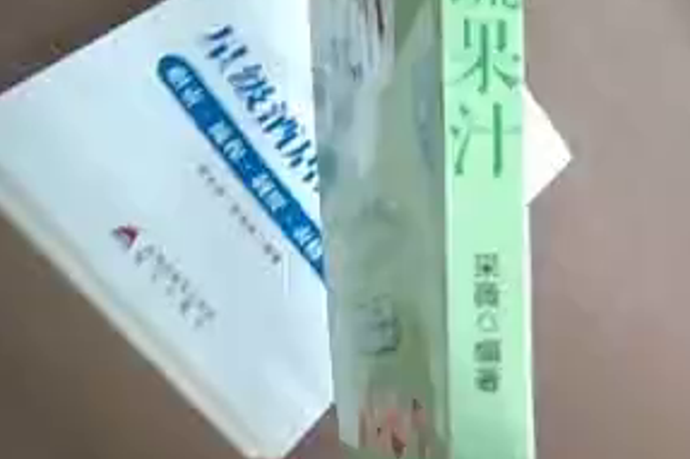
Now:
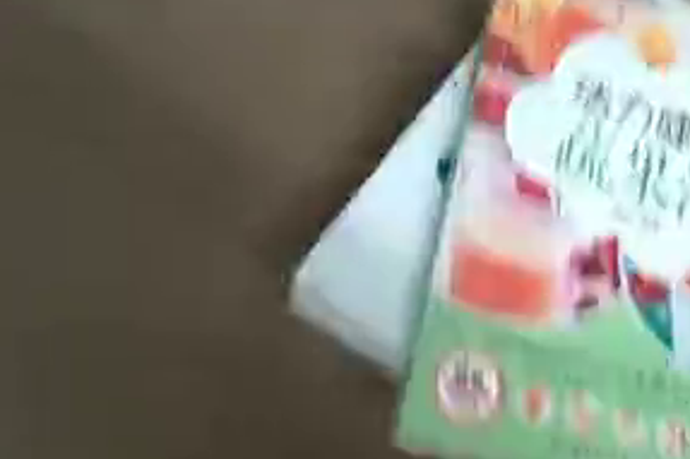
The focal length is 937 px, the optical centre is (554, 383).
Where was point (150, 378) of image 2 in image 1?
out of view
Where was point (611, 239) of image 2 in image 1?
hidden
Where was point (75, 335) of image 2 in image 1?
out of view
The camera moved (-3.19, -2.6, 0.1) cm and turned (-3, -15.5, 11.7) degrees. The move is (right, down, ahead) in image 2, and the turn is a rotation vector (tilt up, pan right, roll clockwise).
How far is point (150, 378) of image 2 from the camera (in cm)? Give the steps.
In image 1: out of view, so can't triangulate
Estimated depth ~ 38.3 cm
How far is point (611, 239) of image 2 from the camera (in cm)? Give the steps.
In image 1: hidden, so can't triangulate
Estimated depth ~ 42.4 cm
